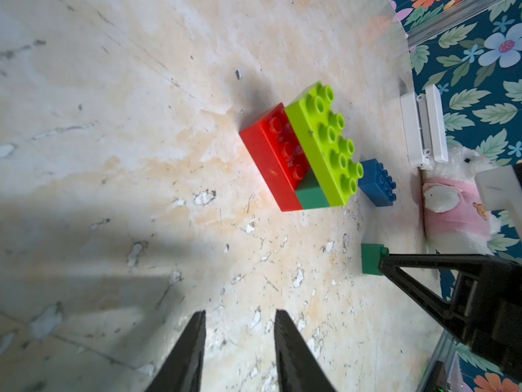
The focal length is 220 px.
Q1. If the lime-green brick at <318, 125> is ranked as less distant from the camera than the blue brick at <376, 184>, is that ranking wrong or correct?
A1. correct

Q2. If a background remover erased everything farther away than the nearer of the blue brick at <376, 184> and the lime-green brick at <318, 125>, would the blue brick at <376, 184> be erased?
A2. yes

